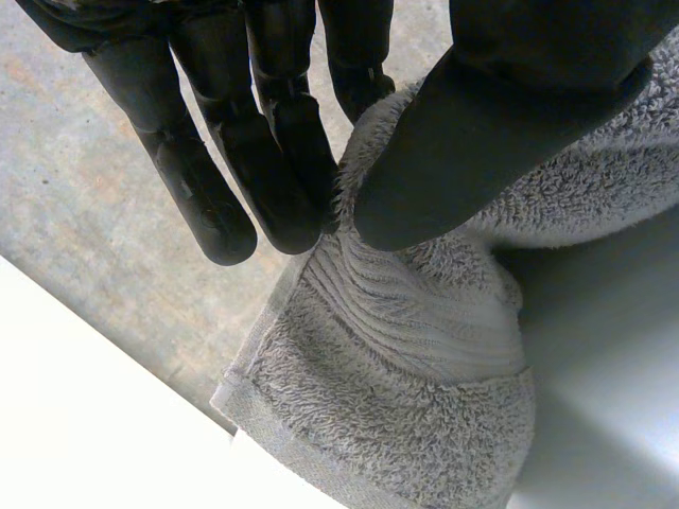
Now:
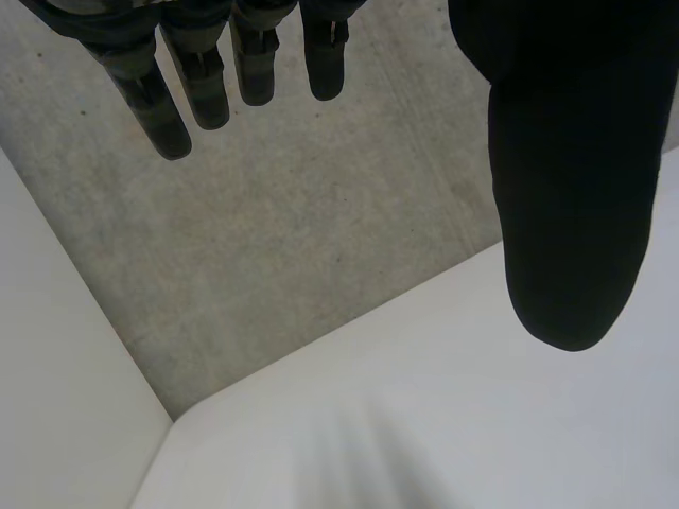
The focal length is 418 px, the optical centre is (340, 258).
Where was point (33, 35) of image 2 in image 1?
out of view
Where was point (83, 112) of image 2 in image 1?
[45, 181]
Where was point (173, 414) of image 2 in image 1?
[231, 429]
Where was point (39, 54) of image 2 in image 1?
out of view
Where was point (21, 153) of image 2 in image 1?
[3, 239]
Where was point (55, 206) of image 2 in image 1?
[53, 277]
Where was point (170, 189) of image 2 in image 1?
[152, 225]
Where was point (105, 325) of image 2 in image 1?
[139, 370]
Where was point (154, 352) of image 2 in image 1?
[193, 379]
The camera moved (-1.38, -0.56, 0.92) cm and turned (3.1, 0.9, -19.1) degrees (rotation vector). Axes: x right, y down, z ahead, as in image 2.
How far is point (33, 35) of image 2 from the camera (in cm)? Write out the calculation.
Match in image 1: out of view, so can't triangulate
Depth by eye ≈ 58.2 cm
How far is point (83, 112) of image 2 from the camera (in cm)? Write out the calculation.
Match in image 1: (45, 181)
Lens distortion: small
Without the rotation = (45, 181) rotated by (-3.1, -0.9, 19.1) degrees = (77, 110)
Parallax in x = 77 - 83 = -6 px, too small to triangulate
Depth by eye ≈ 60.2 cm
